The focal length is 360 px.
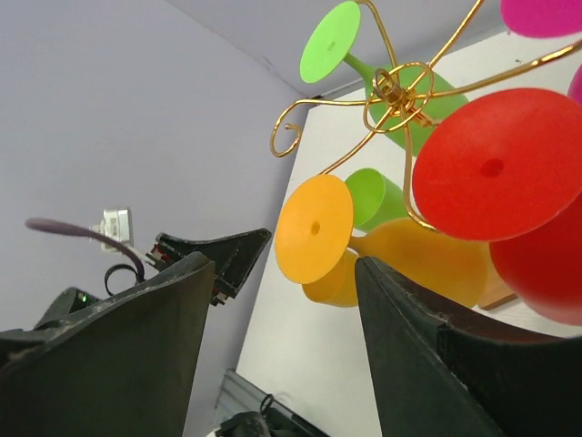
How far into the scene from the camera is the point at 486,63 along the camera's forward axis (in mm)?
590

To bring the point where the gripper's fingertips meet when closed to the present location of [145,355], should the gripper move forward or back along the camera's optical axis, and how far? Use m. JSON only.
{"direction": "back", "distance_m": 0.068}

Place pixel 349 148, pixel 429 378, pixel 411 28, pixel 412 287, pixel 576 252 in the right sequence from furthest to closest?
pixel 349 148, pixel 411 28, pixel 576 252, pixel 412 287, pixel 429 378

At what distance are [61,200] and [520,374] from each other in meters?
0.76

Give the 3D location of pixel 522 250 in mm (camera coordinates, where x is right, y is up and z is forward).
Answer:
(139, -21, 210)

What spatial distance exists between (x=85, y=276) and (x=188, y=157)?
1.052ft

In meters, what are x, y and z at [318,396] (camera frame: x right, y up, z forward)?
(0.053, -0.314, 0.619)

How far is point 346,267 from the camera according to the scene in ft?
1.47

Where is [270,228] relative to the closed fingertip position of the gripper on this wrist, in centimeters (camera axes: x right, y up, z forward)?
(-4.4, -1.3, 78.6)

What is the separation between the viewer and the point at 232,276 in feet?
1.23

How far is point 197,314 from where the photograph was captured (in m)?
0.13

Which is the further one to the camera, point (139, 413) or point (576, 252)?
point (576, 252)

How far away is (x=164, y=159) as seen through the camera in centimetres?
77.1

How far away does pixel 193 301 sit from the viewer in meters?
0.12

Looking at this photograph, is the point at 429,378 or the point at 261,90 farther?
the point at 261,90

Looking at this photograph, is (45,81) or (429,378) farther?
(45,81)

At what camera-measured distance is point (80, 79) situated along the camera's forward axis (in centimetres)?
67.5

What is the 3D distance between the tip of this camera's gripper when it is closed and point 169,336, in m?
0.06

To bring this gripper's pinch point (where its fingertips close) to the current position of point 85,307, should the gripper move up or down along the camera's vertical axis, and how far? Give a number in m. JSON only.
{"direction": "down", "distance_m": 0.064}

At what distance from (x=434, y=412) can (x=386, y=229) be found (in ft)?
0.75

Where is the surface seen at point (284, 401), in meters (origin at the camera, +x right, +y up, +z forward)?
(-0.008, -0.354, 0.679)

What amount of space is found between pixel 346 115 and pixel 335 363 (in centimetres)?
54.8

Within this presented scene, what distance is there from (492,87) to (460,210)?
0.52 m

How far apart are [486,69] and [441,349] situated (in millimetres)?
656

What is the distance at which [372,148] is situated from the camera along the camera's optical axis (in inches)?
28.97

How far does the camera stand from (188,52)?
805 mm

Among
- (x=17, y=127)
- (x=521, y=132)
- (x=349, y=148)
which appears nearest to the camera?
(x=521, y=132)
